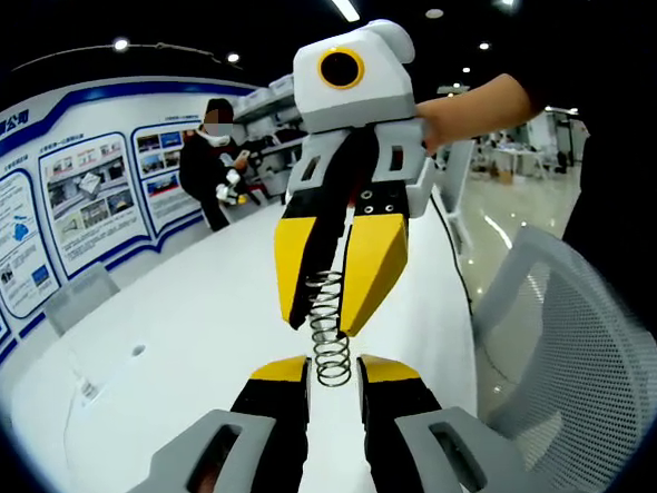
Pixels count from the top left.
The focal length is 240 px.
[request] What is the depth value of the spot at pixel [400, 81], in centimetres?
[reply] Roughly 10.9 centimetres.
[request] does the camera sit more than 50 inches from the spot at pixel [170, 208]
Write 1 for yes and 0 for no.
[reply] 1
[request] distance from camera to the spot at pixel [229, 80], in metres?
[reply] 2.537 metres from the camera.
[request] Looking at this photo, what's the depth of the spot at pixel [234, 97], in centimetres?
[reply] I'd say 266.1 centimetres.
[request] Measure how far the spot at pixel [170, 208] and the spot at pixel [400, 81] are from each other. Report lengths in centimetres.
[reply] 254.0 centimetres
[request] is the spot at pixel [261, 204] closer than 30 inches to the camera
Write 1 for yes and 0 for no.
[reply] 0
